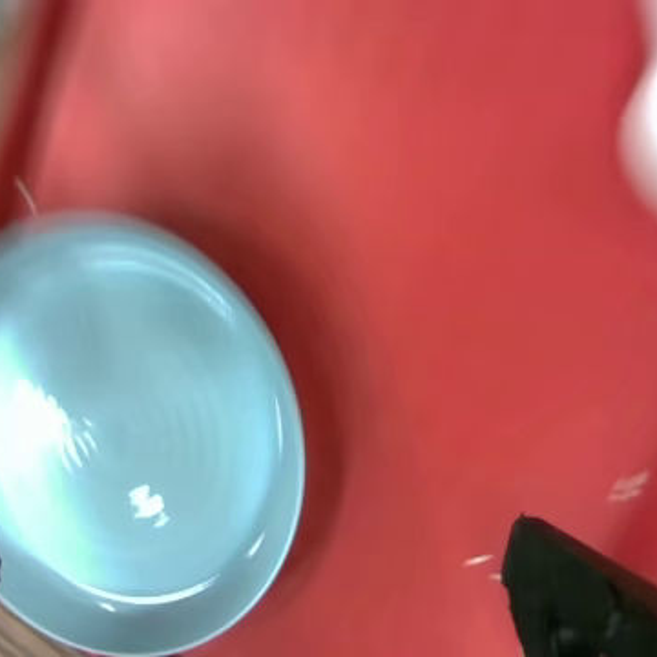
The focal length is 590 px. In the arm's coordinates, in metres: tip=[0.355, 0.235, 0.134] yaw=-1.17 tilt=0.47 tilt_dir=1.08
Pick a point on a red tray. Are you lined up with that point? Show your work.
Red tray: pixel (546, 347)
Going straight down, the gripper lands at: (358, 394)
Offset right in the image ≈ 0.065 m
Offset up in the image ≈ 0.020 m
Image right, in the arm's axes = (cos(yaw), sin(yaw)) = (cos(-1.17), sin(-1.17)) = (0.390, -0.921)
Image up, in the arm's axes = (-sin(yaw), cos(yaw)) = (0.921, 0.390)
Move = offset right × image right + offset up × image up = 0.065 × (0.390, -0.921) + 0.020 × (0.921, 0.390) = (0.044, -0.052) m
New position = tip + move = (0.355, 0.235) + (0.044, -0.052) = (0.399, 0.183) m
Length of the move = √(0.044² + (-0.052)²) = 0.068 m
Lined up (within 0.02 m)? 0.068 ≥ 0.02, so no
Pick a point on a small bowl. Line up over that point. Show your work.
Small bowl: pixel (112, 427)
Going straight down, the gripper lands at: (358, 394)
Offset right in the image ≈ -0.107 m
Offset up in the image ≈ -0.021 m
Image right, in the arm's axes = (cos(yaw), sin(yaw)) = (cos(-1.17), sin(-1.17)) = (0.390, -0.921)
Image up, in the arm's axes = (-sin(yaw), cos(yaw)) = (0.921, 0.390)
Move = offset right × image right + offset up × image up = -0.107 × (0.390, -0.921) + (-0.021) × (0.921, 0.390) = (-0.061, 0.090) m
New position = tip + move = (0.355, 0.235) + (-0.061, 0.090) = (0.294, 0.325) m
Length of the move = √((-0.061)² + 0.090²) = 0.109 m
Already lined up (within 0.02 m)? 0.109 ≥ 0.02, so no
